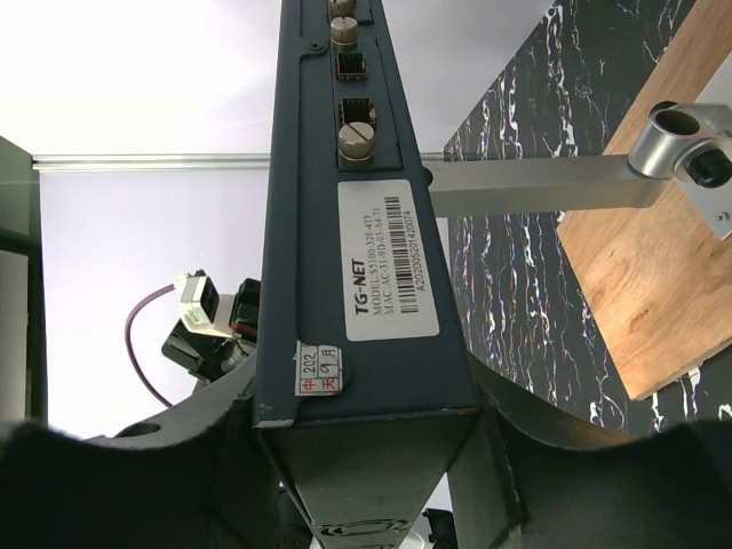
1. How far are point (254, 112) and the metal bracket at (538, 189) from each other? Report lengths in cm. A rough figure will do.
69 cm
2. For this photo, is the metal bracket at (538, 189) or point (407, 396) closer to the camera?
Point (407, 396)
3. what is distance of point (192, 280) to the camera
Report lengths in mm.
490 mm
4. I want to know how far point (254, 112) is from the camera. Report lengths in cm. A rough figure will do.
85 cm
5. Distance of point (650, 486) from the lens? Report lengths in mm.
40 mm
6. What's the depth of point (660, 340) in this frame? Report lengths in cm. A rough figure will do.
39 cm
